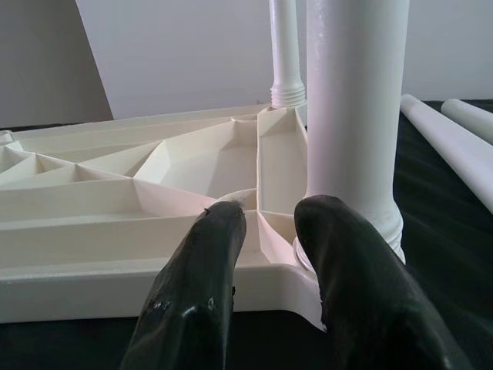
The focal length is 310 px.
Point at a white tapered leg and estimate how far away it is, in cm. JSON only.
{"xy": [355, 36], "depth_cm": 10.0}
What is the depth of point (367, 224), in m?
0.076
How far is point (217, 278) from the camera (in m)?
0.064
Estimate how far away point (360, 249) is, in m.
0.068
